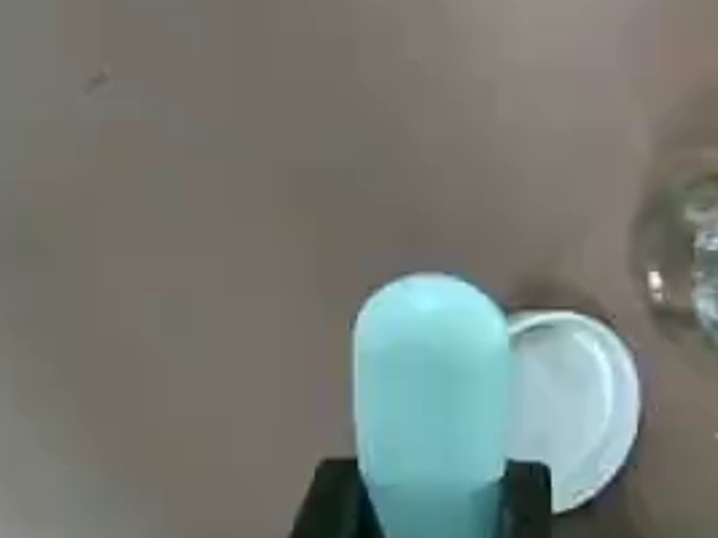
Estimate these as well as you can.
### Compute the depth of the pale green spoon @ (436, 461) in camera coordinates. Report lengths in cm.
14.3

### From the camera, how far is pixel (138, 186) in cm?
38.6

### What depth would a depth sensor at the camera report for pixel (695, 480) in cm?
48.0

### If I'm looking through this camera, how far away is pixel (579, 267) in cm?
44.8

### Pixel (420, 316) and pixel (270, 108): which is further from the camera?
pixel (270, 108)

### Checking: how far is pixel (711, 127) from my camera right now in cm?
46.2

